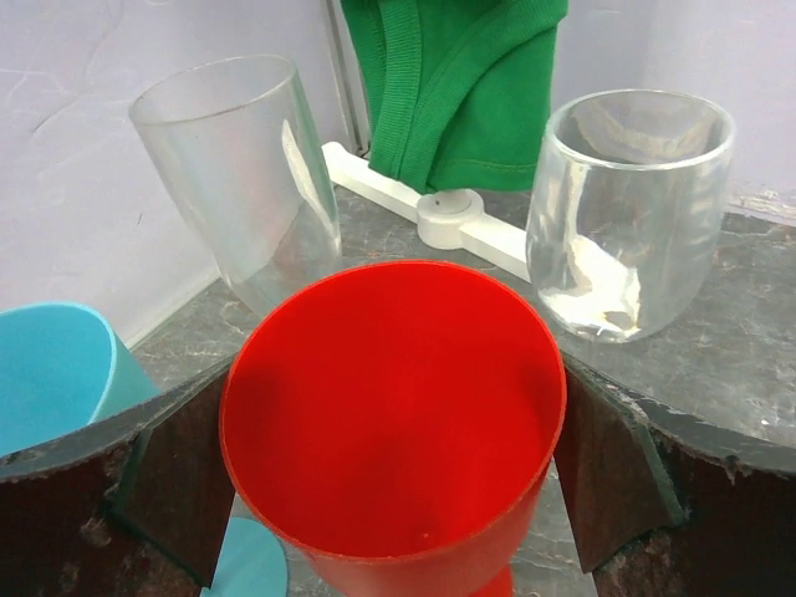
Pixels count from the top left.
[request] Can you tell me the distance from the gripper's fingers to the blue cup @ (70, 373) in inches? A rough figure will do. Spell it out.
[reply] five inches
